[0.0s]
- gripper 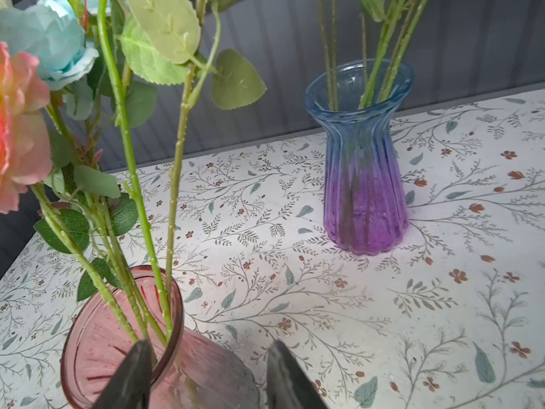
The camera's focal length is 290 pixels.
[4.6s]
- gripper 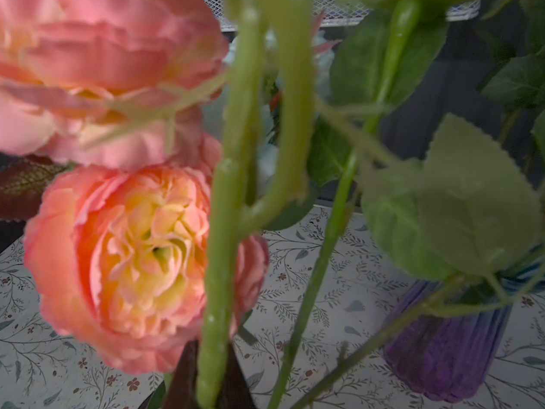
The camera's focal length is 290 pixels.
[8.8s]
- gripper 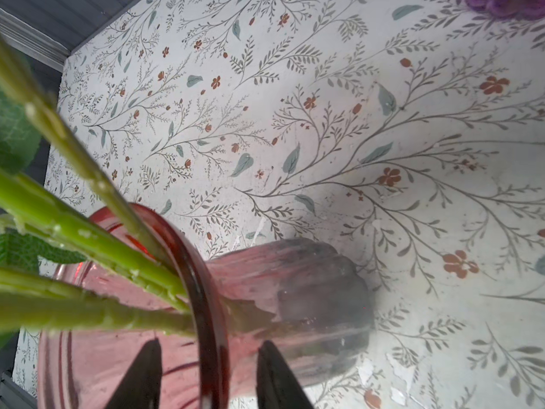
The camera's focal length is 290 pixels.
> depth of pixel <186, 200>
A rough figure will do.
around 372 mm
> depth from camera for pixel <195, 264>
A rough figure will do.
around 89 mm
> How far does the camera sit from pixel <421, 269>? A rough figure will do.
around 253 mm
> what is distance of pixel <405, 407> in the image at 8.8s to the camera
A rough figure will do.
around 244 mm
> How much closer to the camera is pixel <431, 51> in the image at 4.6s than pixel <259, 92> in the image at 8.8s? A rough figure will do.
238 mm
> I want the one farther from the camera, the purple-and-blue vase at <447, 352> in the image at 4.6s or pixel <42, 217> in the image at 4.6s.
the purple-and-blue vase at <447, 352> in the image at 4.6s
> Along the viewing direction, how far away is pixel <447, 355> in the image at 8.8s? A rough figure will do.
around 239 mm
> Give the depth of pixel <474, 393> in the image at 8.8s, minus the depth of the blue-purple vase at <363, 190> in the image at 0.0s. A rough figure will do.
-139 mm
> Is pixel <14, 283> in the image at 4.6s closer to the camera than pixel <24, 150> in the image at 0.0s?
no
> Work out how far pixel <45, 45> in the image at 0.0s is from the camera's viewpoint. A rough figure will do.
around 136 mm
